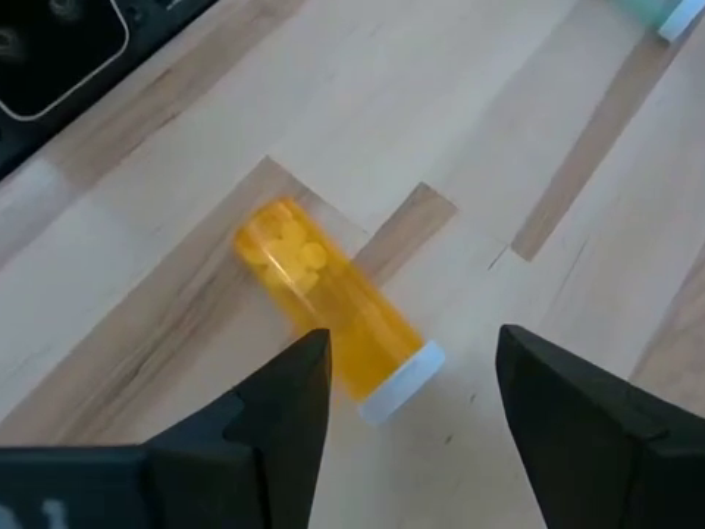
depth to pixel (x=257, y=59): 0.17 m.
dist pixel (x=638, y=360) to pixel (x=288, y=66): 0.15 m.
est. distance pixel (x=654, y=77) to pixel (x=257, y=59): 0.15 m.
